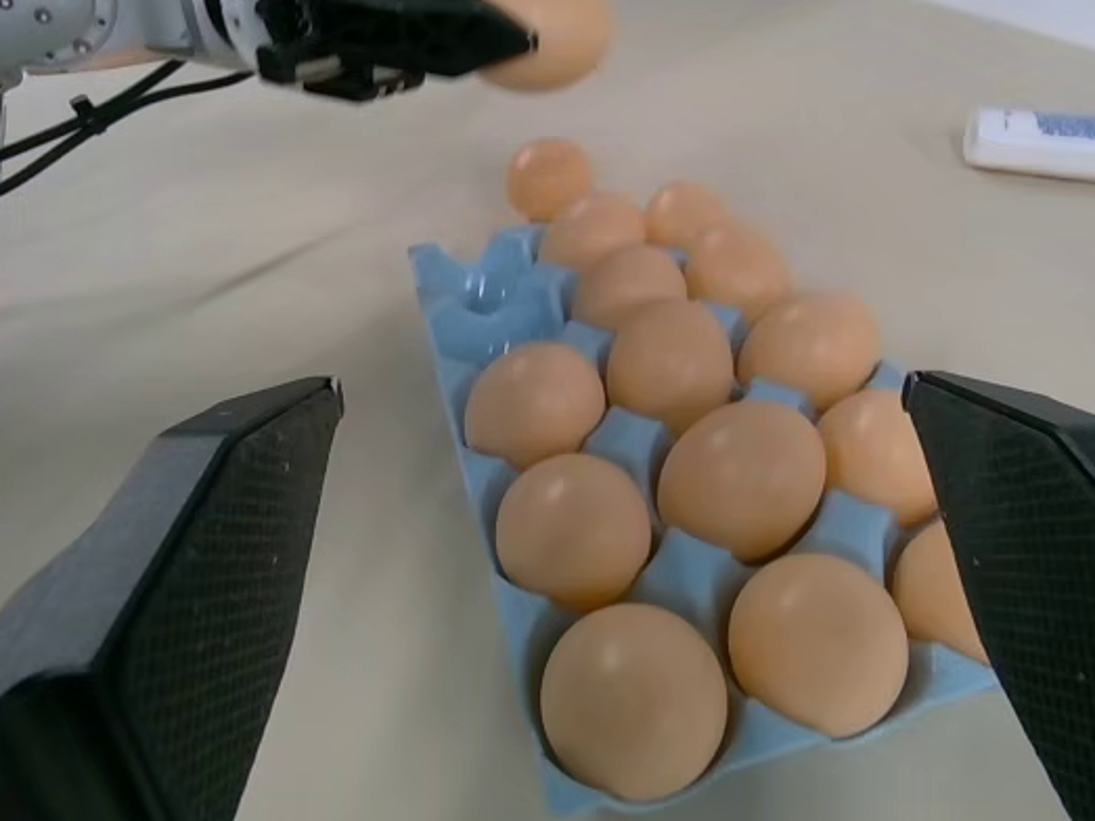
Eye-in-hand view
Before I do anything, I need to know how wide the tan egg at [631, 681] is. -> 41 mm
